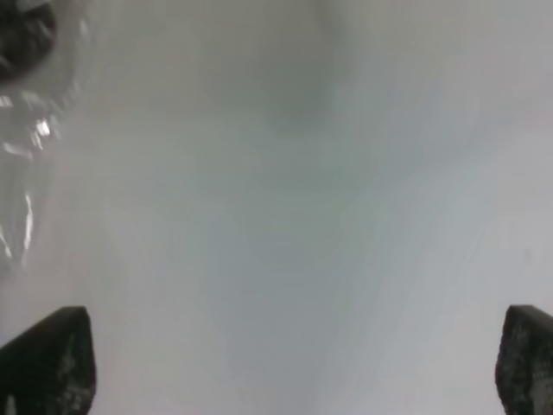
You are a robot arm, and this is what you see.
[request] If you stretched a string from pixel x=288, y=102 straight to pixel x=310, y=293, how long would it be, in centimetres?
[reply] 9.9 centimetres.
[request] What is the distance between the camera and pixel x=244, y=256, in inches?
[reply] 10.6 inches.
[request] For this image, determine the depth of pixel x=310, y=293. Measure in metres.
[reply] 0.272 metres.
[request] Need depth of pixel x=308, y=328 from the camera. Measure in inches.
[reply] 10.9 inches.
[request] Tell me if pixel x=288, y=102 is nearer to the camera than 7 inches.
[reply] No.
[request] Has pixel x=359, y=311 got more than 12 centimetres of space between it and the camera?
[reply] Yes.
